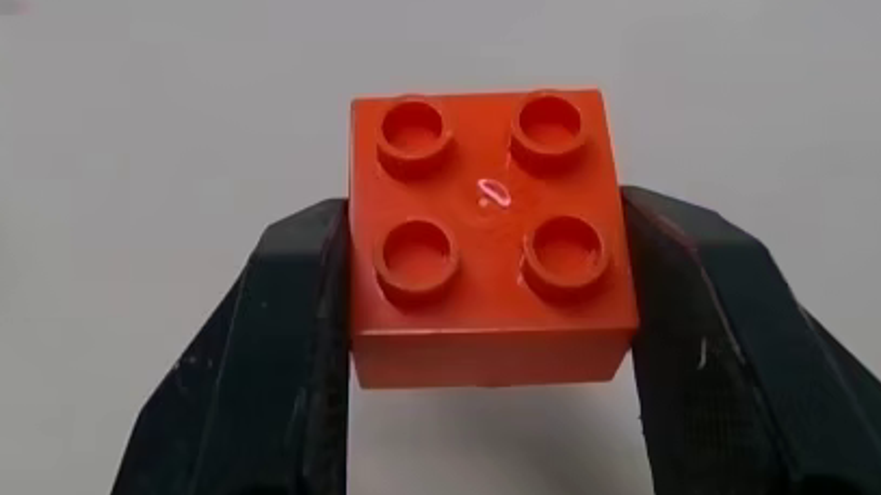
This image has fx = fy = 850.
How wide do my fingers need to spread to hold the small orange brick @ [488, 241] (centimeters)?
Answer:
2.8 centimeters.
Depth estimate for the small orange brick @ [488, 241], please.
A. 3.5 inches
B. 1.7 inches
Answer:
A.
